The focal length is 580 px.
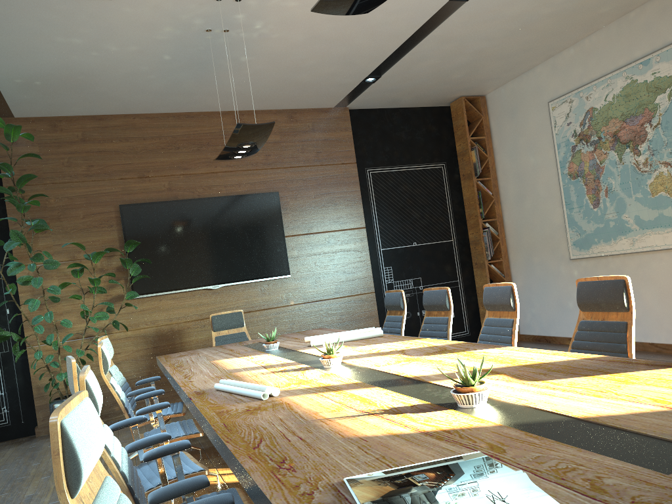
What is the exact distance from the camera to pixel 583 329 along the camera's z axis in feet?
11.6

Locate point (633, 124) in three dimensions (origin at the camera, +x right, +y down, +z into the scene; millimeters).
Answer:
(3269, -1697, 6385)

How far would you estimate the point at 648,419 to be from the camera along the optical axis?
1700 millimetres

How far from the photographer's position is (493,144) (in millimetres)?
8690

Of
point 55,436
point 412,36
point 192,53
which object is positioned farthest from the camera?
point 412,36

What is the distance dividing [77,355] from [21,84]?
2.84 metres

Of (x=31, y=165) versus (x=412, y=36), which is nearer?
(x=412, y=36)

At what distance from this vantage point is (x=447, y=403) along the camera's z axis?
7.39 ft

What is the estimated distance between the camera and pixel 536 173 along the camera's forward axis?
793cm

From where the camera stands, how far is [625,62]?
640 centimetres

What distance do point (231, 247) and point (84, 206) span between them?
1824 mm

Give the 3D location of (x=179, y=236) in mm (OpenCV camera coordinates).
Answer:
(-1972, -533, 7325)

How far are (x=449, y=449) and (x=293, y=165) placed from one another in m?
6.68

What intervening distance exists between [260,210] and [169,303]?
1683mm

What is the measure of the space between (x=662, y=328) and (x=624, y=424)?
5473mm

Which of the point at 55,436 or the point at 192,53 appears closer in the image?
the point at 55,436

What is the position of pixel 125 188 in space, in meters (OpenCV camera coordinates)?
(-2.60, -1.12, 7.20)

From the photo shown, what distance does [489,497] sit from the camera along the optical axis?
1.26 m

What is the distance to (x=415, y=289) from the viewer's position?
28.4ft

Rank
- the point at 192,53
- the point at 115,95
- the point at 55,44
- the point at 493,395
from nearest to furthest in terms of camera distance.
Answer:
the point at 493,395, the point at 55,44, the point at 192,53, the point at 115,95

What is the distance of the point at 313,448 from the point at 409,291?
22.4ft

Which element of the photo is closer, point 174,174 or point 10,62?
point 10,62

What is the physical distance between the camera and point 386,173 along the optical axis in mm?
8579
